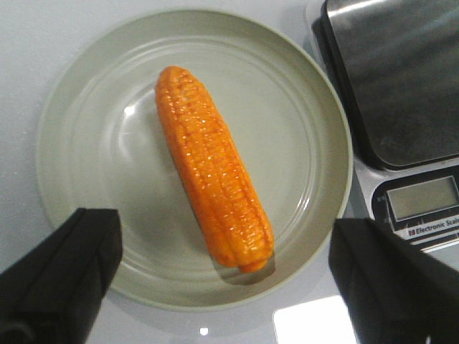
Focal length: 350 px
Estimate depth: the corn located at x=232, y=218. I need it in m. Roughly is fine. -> It's 0.19 m away.
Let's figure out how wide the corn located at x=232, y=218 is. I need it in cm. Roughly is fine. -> Close to 4 cm.
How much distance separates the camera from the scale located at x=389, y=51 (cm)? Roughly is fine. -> Its depth is about 26 cm.
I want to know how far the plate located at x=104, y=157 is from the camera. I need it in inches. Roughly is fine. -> Around 9 in.
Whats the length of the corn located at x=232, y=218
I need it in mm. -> It's 132 mm long.
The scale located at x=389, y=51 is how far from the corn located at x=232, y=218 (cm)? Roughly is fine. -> Close to 17 cm.
